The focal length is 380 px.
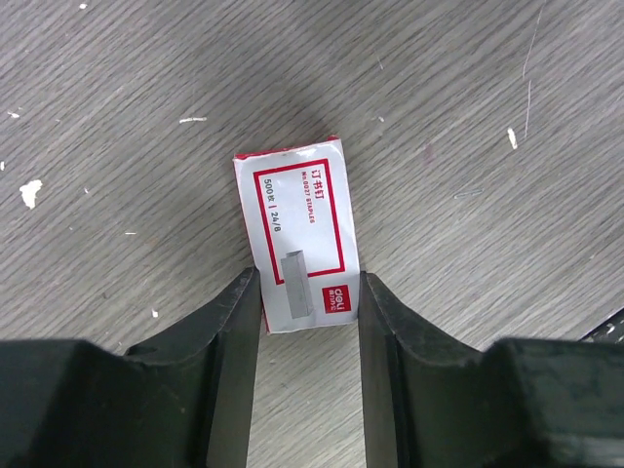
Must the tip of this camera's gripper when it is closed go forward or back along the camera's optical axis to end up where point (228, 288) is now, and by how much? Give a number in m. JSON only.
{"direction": "back", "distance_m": 0.028}

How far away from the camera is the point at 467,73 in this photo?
0.475ft

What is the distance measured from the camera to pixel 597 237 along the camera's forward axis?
0.535ft

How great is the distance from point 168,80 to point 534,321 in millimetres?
180

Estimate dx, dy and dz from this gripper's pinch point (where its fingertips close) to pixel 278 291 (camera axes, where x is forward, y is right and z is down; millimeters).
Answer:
(-7, -10, 4)

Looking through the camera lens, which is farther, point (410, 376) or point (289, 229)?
point (289, 229)

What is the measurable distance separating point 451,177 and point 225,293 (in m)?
0.098

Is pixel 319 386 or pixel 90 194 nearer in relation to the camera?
pixel 90 194

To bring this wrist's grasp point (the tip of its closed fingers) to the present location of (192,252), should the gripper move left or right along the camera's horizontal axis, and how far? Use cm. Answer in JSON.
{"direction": "left", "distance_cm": 4.4}

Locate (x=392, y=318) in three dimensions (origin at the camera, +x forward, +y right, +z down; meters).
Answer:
(0.096, 0.020, 0.021)

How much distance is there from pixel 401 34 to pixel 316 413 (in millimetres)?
158

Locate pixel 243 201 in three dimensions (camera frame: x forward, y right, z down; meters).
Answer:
(0.135, -0.024, -0.012)

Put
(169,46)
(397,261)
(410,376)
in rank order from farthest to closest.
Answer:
1. (397,261)
2. (169,46)
3. (410,376)

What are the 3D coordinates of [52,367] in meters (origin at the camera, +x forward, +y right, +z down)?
(0.033, -0.023, 0.012)

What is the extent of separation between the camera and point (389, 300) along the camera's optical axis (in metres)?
0.110

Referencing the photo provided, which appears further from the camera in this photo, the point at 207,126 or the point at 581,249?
the point at 581,249

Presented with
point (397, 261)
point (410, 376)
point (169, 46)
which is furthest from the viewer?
point (397, 261)

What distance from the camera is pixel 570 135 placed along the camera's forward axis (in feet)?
0.502

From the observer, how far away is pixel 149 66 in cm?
13.4

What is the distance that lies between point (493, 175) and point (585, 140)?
4.1 centimetres

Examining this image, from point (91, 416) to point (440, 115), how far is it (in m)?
0.145

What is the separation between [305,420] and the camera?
16.7 cm

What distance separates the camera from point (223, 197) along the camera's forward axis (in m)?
0.145

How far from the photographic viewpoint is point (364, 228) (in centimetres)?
15.2

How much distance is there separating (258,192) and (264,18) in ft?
0.204

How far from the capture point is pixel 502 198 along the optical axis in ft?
0.510

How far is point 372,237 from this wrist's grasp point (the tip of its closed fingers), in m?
0.031
